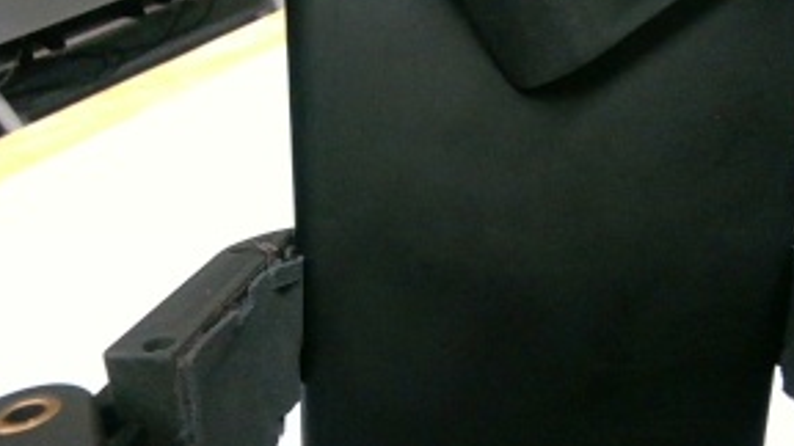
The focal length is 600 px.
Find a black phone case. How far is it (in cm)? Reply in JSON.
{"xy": [547, 218], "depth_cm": 8.3}
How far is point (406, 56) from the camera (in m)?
0.076
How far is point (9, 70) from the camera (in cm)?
173.1
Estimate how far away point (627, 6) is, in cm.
6.7
